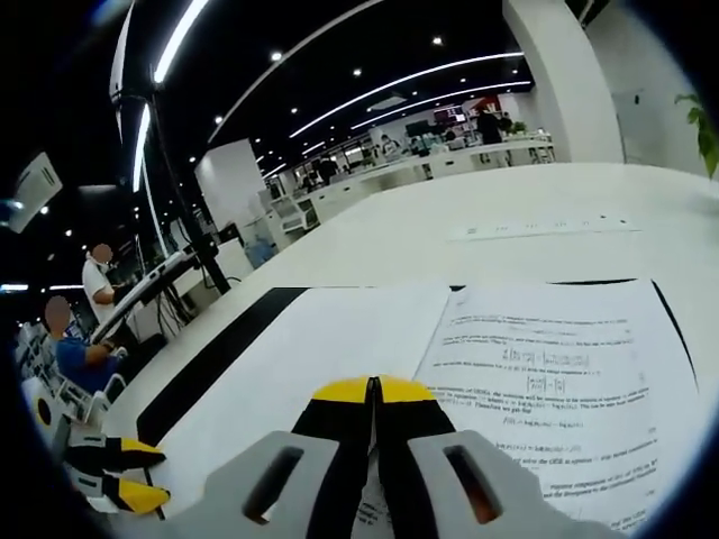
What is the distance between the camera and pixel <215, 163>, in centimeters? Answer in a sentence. From the viewpoint of this photo, pixel <215, 163> is 348.6 cm away.
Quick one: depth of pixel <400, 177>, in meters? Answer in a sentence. Pixel <400, 177> appears at a camera distance of 3.135 m.
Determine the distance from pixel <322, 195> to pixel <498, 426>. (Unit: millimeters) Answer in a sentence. The real-world distance between pixel <322, 195> and pixel <498, 426> is approximately 2875 mm.
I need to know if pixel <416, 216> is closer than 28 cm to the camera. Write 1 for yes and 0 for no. 0
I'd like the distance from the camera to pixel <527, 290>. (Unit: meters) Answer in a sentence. From the lens, pixel <527, 290> is about 0.149 m away.
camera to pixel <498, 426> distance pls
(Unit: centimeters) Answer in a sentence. Pixel <498, 426> sits 7.9 cm from the camera.
